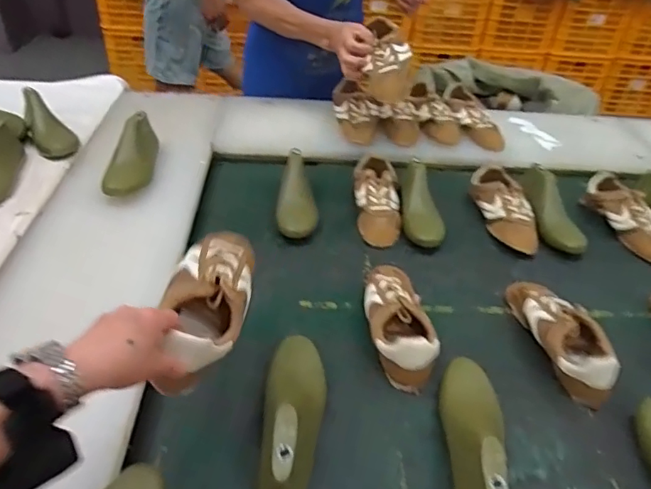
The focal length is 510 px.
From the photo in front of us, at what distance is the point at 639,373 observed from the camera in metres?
0.773

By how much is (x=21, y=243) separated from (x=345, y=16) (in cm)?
85.6

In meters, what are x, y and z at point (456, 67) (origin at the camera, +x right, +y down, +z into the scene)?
(0.432, -0.584, 1.691)

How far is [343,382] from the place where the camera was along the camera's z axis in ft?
2.238

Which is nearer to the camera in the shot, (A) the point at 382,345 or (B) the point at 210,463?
(B) the point at 210,463

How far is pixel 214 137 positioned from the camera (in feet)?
3.564

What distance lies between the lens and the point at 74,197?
89.3cm

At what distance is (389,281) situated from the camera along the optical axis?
77.7 cm

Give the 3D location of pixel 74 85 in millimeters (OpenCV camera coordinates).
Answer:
(-598, -379, 1226)

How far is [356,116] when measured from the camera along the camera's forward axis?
1.150 m

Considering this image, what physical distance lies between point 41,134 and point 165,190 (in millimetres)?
279

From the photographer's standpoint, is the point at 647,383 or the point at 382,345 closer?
the point at 382,345

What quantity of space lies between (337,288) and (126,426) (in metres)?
0.376

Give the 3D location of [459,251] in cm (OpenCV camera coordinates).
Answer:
(23.9, 1.3, 91.8)

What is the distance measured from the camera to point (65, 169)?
37.54 inches

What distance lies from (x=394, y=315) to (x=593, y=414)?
0.288m

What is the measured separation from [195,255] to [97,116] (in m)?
0.790

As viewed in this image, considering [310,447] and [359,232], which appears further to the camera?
[359,232]

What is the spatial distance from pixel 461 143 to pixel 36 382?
3.224ft

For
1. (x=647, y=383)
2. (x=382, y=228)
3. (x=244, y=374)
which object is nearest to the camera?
(x=244, y=374)

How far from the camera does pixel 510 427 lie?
2.110 ft

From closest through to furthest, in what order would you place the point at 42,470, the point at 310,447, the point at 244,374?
the point at 42,470, the point at 310,447, the point at 244,374

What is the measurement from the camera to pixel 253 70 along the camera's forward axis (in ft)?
4.408
